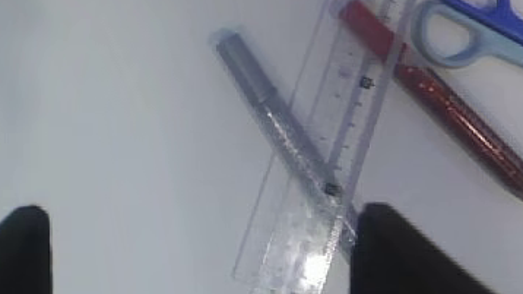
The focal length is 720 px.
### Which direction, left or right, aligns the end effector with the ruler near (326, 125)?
right

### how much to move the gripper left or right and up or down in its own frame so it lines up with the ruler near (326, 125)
right by 5.9 centimetres, then down by 7.0 centimetres

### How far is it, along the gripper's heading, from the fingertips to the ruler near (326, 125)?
19.5 centimetres

